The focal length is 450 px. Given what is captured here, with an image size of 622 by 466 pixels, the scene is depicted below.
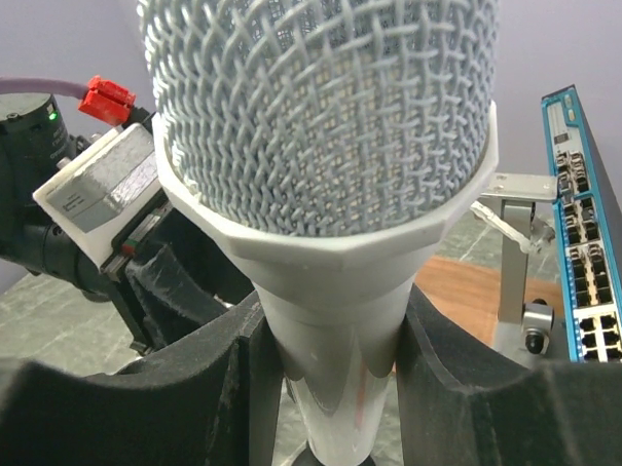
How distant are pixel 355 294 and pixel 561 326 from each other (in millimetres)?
611

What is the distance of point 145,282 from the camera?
9.15 inches

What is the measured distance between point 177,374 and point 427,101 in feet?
0.176

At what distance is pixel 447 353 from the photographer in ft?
0.259

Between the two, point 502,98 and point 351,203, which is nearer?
point 351,203

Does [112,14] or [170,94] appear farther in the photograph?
[112,14]

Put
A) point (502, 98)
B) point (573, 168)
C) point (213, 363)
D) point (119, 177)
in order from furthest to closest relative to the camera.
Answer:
point (502, 98) → point (573, 168) → point (119, 177) → point (213, 363)

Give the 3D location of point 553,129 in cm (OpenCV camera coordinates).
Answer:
(28.8, -12.3, 49.9)

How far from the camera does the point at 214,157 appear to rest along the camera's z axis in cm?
6.4

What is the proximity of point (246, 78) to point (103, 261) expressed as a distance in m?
0.199

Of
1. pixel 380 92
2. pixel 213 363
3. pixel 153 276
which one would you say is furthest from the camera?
pixel 153 276

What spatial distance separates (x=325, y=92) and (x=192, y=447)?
5.1 centimetres

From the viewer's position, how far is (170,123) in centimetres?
6.7

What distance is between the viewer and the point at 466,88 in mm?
59

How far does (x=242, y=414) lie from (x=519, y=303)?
0.514 m

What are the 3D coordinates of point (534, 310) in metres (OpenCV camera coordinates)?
(0.279, 0.097, 0.532)

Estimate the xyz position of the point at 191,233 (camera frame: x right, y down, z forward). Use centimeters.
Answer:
(-6.6, 0.0, 25.9)

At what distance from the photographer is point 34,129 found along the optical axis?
0.812 ft

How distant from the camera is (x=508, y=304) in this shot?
0.533 meters

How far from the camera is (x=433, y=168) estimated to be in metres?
0.064

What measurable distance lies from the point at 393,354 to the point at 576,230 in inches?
13.34

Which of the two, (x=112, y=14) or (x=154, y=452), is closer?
(x=154, y=452)

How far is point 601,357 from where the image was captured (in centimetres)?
28.6
